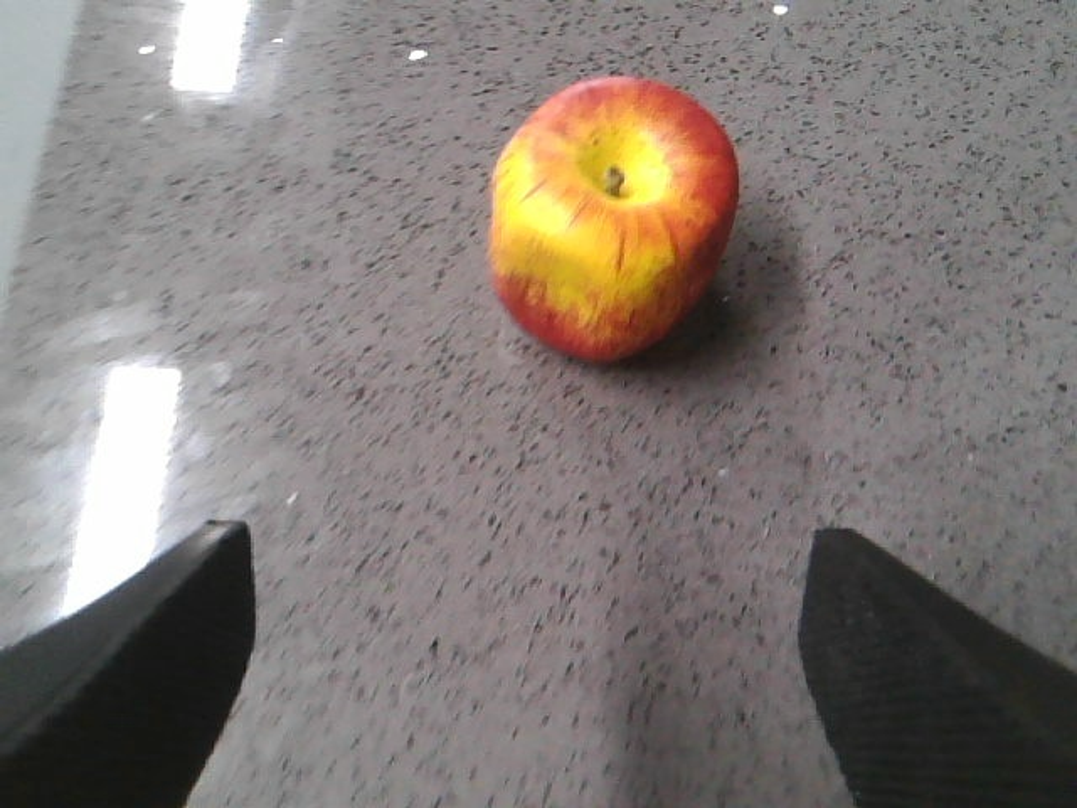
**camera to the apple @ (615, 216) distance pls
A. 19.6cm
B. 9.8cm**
A.

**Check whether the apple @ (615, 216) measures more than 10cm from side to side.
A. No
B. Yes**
A.

